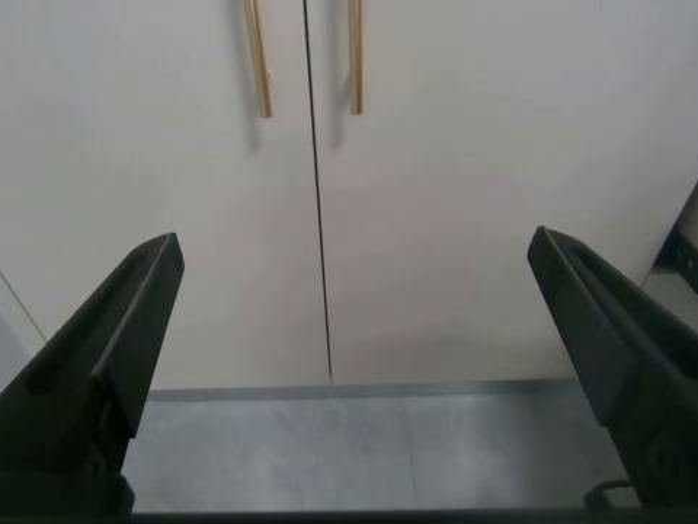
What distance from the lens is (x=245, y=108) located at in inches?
16.69

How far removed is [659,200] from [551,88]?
0.661ft

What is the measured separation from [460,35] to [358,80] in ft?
0.299

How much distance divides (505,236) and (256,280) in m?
0.296

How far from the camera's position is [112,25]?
0.366 m

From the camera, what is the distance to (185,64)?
393mm

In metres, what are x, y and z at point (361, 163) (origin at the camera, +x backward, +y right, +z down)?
(-0.471, 0.010, -0.097)

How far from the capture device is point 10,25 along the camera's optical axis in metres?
0.360

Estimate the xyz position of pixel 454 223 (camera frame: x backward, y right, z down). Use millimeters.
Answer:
(-530, 115, -42)

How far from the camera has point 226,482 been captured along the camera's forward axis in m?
0.723

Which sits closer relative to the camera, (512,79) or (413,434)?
(512,79)

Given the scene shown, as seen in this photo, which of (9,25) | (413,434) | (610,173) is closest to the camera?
(9,25)

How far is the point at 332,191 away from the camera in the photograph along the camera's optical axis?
0.491 meters

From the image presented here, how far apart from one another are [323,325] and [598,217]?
0.354m

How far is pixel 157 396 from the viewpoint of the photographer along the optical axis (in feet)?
2.659

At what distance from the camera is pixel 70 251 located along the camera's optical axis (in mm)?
519

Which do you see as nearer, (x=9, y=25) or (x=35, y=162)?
(x=9, y=25)

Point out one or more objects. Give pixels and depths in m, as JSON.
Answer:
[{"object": "cabinet doors", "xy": [306, 173], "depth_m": 0.474}]
